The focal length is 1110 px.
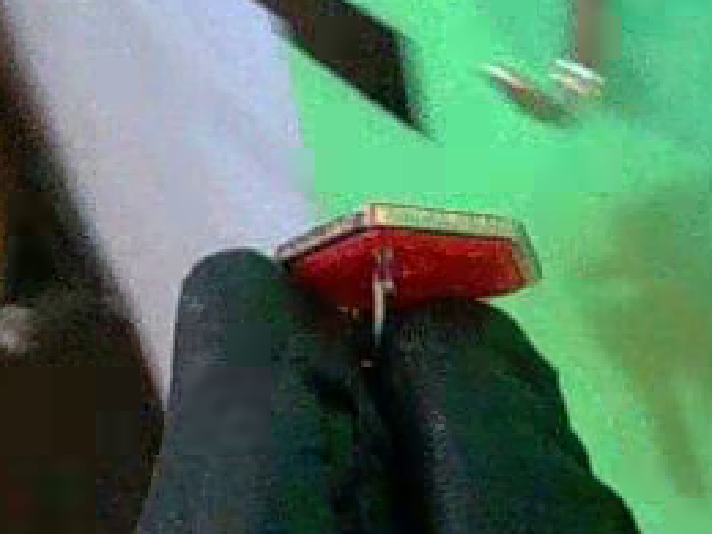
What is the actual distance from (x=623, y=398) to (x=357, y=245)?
0.252ft

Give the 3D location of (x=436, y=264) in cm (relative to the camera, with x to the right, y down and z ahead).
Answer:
(0.7, 0.0, 9.6)

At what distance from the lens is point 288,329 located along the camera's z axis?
0.266 ft

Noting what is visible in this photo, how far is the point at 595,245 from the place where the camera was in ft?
0.478

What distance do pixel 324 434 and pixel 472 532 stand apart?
0.011m

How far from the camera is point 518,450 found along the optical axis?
0.074 m

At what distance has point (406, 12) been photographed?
0.549ft

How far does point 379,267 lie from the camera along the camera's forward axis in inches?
3.68

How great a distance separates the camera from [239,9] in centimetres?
23.7

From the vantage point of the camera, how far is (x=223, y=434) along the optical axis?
0.069 metres

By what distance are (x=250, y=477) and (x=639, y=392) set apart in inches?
3.90

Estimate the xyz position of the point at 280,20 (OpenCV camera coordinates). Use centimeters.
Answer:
(-1.5, -4.9, 21.7)

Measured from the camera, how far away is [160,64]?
0.320 meters

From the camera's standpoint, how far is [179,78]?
305mm

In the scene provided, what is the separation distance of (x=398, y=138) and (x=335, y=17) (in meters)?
0.024

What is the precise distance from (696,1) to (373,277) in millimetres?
44

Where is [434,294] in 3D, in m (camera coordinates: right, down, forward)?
(0.006, 0.002, 0.097)
